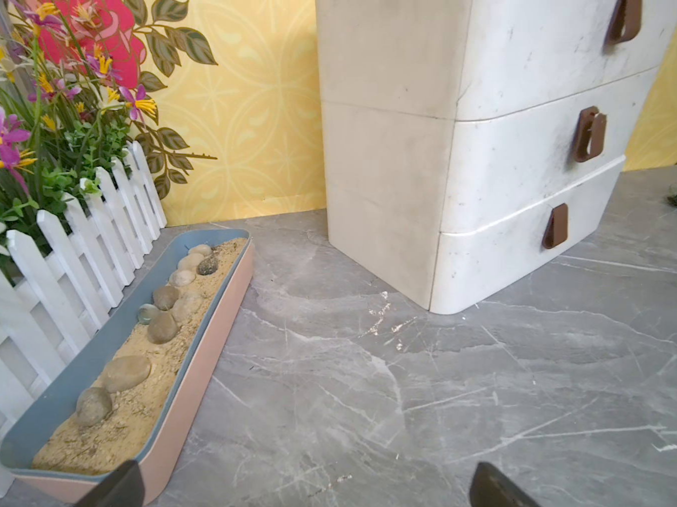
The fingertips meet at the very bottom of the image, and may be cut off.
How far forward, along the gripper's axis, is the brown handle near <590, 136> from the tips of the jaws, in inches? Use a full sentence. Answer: In the pointing direction, the distance still to close between the jaws and the brown handle near <590, 136> is 9.2 inches.
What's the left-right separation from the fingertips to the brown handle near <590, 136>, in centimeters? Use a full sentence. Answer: Measured left/right from the fingertips, the brown handle near <590, 136> sits 23.5 centimeters to the right.
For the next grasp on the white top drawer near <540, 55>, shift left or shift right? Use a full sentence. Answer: Measured against the claw, the white top drawer near <540, 55> lies right.
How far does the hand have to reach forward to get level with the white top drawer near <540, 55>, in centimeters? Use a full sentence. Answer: Along where the gripper points, the separation between its tips and the white top drawer near <540, 55> is 19.3 centimeters.
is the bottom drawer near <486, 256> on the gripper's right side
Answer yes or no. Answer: yes
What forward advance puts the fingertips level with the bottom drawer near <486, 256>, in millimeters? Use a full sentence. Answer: To be level with the bottom drawer near <486, 256>, the gripper must still advance 205 millimeters.
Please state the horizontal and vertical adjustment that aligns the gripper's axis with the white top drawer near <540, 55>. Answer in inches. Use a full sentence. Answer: The alignment correction needed for the white top drawer near <540, 55> in gripper coordinates is 6.0 inches to the right and 4.6 inches up.
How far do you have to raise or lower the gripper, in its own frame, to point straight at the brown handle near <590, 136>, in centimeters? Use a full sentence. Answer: The up/down move of the end effector in its own frame that lines it up with the brown handle near <590, 136> is 7.1 centimeters up.
